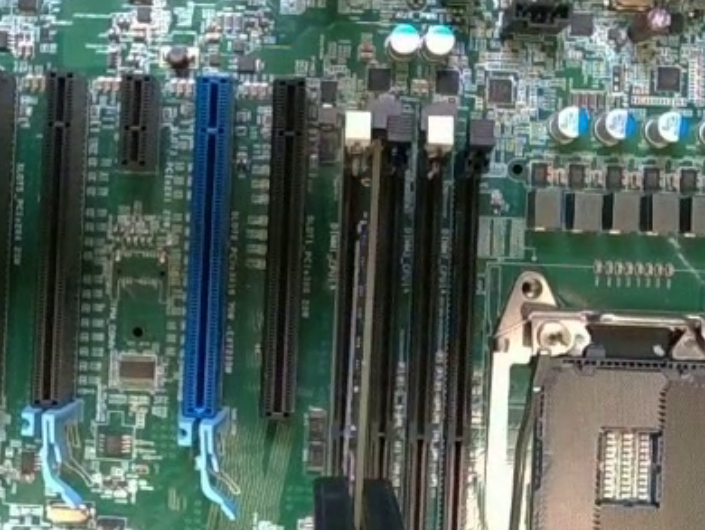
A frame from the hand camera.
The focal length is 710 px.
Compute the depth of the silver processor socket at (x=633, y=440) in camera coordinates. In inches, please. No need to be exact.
around 8 in
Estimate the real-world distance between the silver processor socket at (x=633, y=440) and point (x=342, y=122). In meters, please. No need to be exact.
around 0.12 m
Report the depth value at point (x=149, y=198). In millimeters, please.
around 194 mm
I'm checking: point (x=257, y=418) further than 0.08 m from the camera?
yes
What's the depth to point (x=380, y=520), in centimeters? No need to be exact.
around 12 cm
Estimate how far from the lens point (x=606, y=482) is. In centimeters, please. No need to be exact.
around 20 cm
